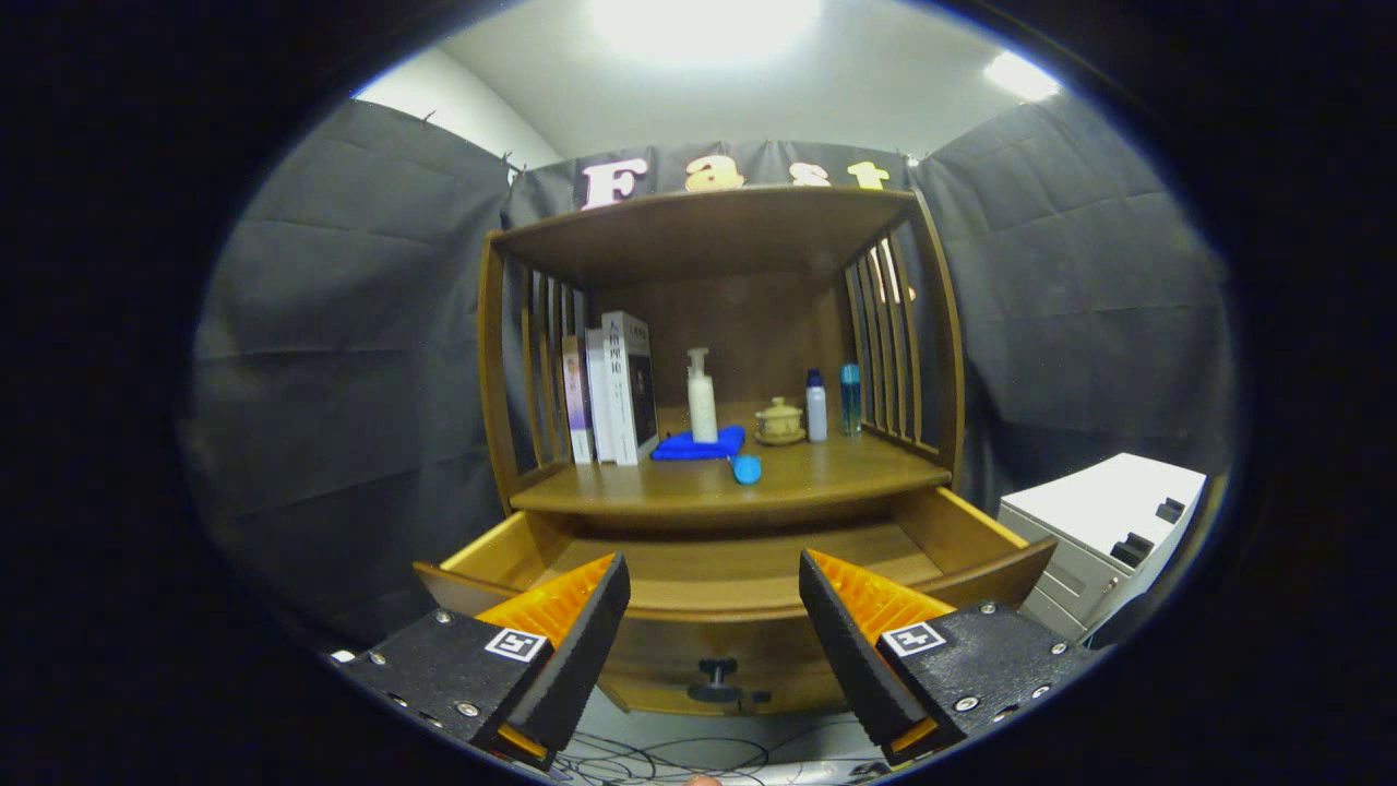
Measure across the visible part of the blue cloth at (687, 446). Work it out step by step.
Real span ≈ 14.7 cm
Endpoints: (653, 451), (743, 440)
Apparent span = √((743 - 653)² + (451 - 440)²) = 91 px
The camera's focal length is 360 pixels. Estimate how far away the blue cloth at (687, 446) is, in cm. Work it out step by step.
Depth = focal length · real span / apparent span = 360 · 14.7 / 91 = 58.2 cm
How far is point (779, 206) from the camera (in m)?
0.351
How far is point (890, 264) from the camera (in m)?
0.454
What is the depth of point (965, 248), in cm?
88.5
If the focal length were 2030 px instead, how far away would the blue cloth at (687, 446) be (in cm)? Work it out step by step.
Depth = focal length · real span / apparent span = 2030 · 14.7 / 91 = 327.9 cm
